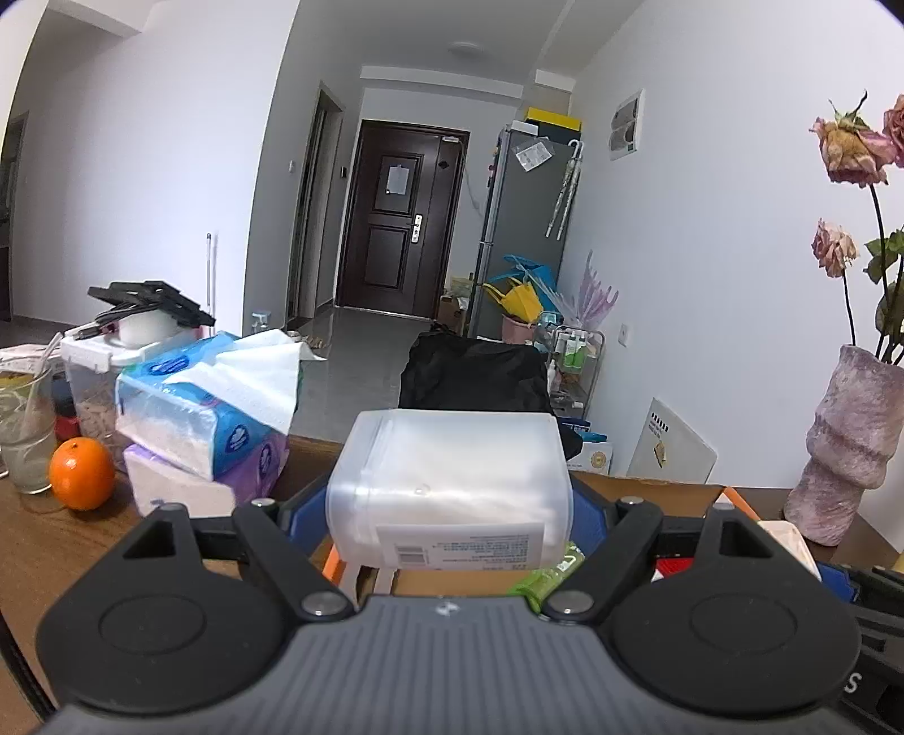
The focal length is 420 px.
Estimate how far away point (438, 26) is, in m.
2.524
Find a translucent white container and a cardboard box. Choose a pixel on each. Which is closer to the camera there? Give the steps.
Translucent white container: at (449, 480), depth ≈ 12.3 cm
Cardboard box: at (650, 486), depth ≈ 33.8 cm
Comparison: 12.3 < 33.8
Closer: translucent white container
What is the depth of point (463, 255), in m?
4.462
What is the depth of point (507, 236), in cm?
275.5
